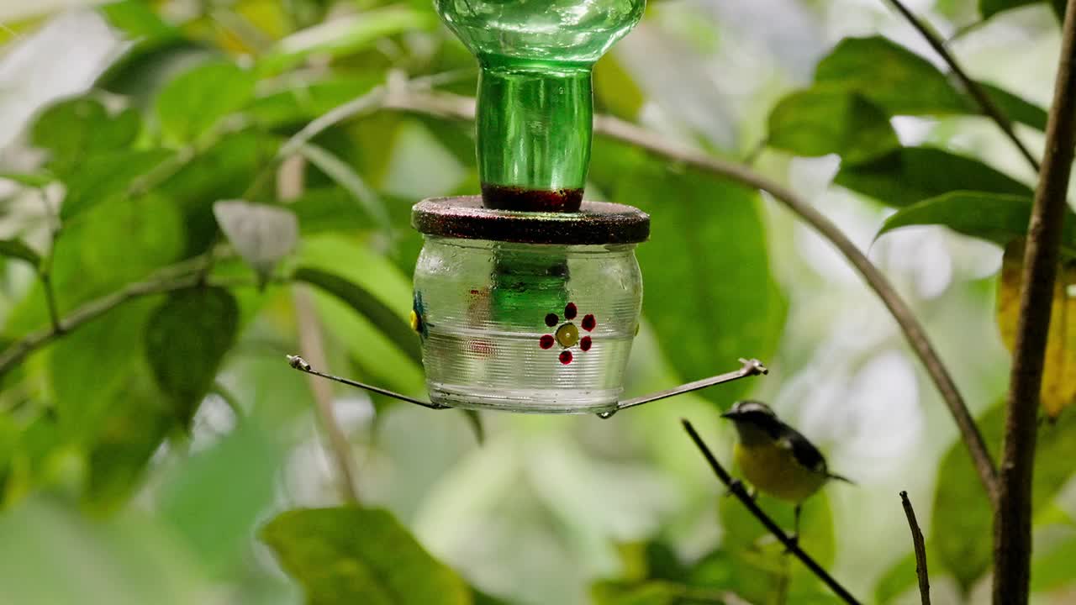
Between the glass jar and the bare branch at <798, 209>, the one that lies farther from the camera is the bare branch.
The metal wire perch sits 58.8 cm from the camera.
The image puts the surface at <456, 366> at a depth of 59.2 cm.
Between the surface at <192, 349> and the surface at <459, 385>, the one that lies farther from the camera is the surface at <192, 349>.
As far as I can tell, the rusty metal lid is 55.6 cm from the camera.
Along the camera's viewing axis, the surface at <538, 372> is 58.6 cm out.
